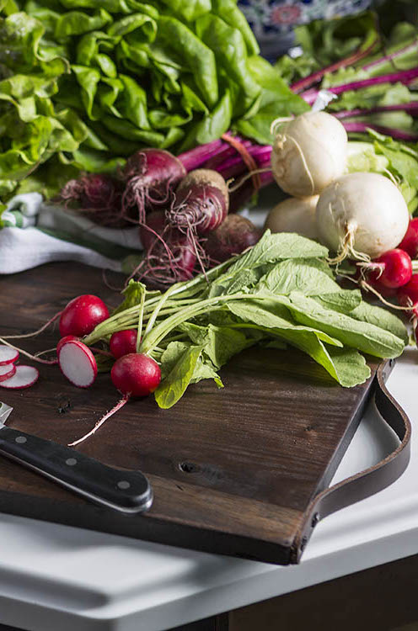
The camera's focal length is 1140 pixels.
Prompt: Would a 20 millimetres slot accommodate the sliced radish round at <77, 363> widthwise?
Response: Nope.

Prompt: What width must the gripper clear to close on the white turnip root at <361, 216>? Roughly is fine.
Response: The true width of the white turnip root at <361, 216> is 67 millimetres.

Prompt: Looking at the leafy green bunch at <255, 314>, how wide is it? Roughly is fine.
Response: The physical width of the leafy green bunch at <255, 314> comes out to 103 millimetres.

